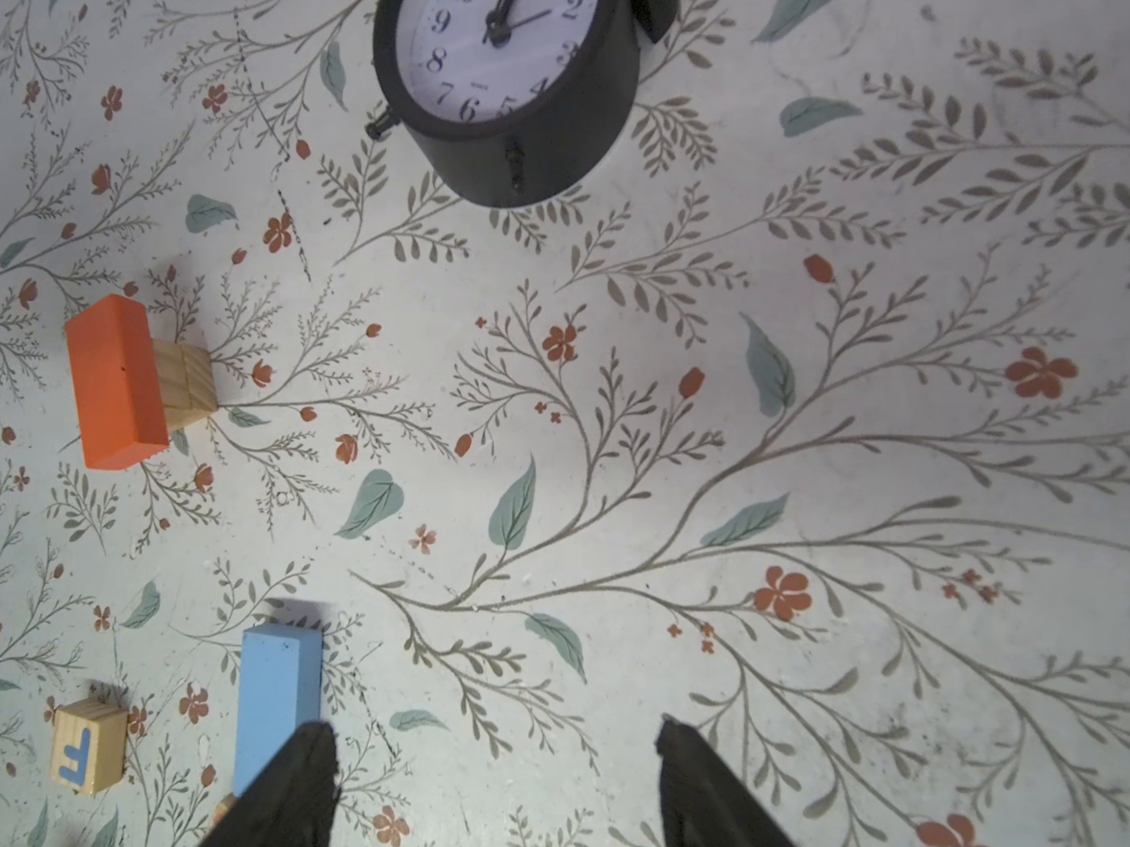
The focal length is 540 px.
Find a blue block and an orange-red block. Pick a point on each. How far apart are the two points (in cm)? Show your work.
Blue block: pixel (279, 652), depth ≈ 21.1 cm
Orange-red block: pixel (123, 427), depth ≈ 20.8 cm
Offset in the image plane ≈ 10.1 cm
Depth offset = 21.1 − 20.8 = 0.3 cm
Straight-line distance = √(offset in the image plane² + depth offset²) = √(10.1² + 0.3²) = 10.1 cm
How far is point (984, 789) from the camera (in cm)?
14.9
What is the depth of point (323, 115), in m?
0.24
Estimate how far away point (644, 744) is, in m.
0.18
